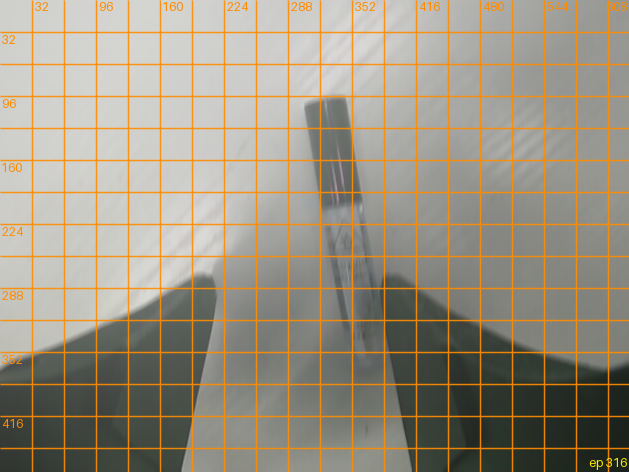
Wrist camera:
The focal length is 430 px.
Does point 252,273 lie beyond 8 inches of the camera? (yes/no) no
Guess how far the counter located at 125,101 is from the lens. 6 inches
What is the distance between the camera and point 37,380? 2 inches
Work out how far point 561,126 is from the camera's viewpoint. 6 inches
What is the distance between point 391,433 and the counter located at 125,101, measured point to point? 6 inches
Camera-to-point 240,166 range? 6 inches
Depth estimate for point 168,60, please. 6 inches
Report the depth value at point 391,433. 6 inches
